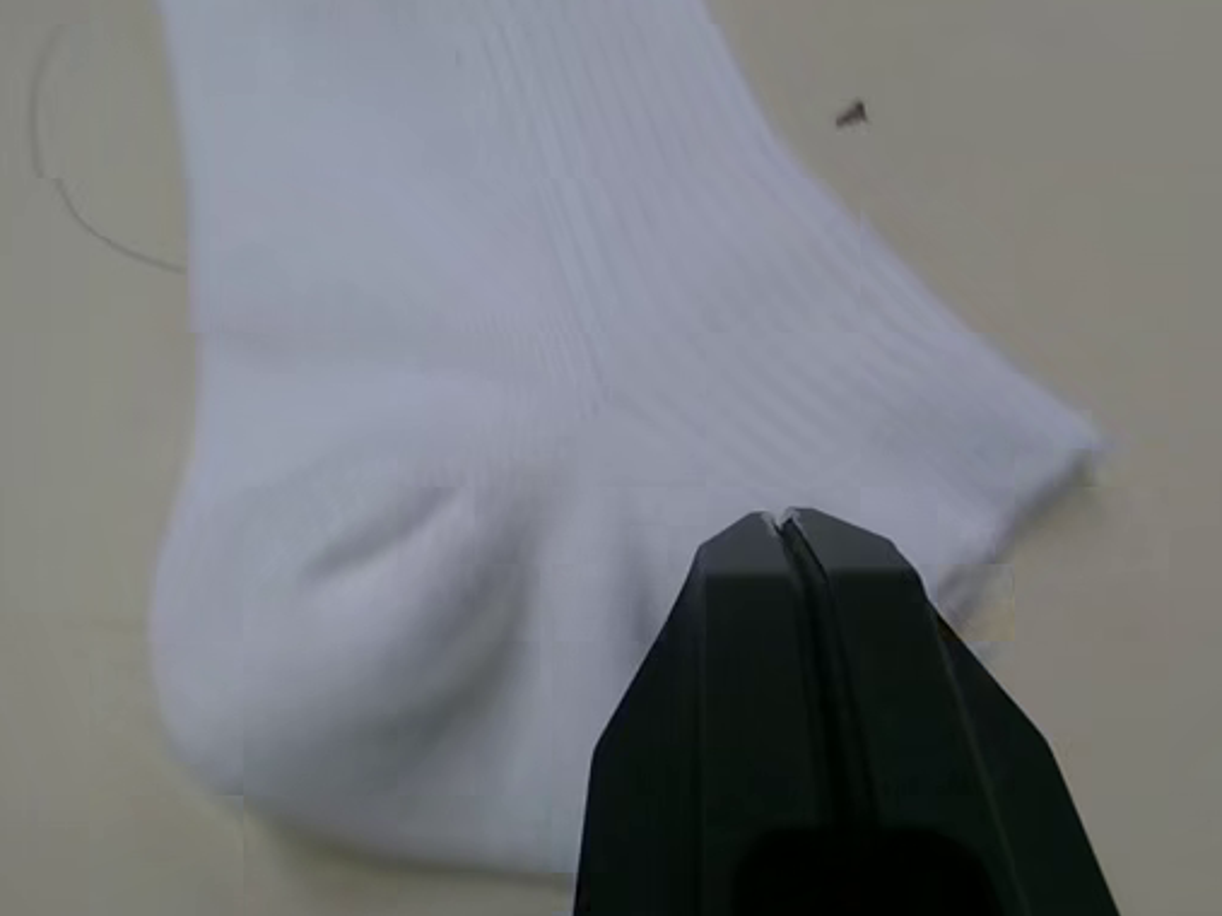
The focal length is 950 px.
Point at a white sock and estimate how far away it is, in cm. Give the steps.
Pixel: (538, 316)
Opposite edges: (201, 375), (983, 345)
Size in pixels = sqrt((983 - 201)**2 + (375 - 345)**2) = 783 px
Actual size ~ 9.1 cm
Distance = focal length * actual size / size in pixels = 950 * 9.1 / 783 = 11.0 cm
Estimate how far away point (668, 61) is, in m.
0.13
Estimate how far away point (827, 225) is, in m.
0.12
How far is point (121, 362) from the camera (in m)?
0.10
